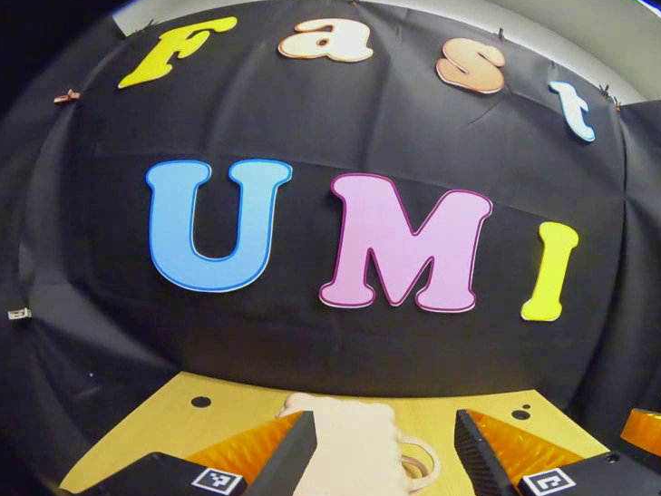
**Question:** the depth at the spot at [573, 293]? (in centimeters)
**Answer:** Around 61.8 centimeters.

**Question:** The spot at [403, 284] — depth? (in centimeters)
**Answer:** Around 62.8 centimeters.

**Question:** How far into the scene is the spot at [408, 99], counting from the camera? (in centimeters)
**Answer:** I'd say 59.6 centimeters.

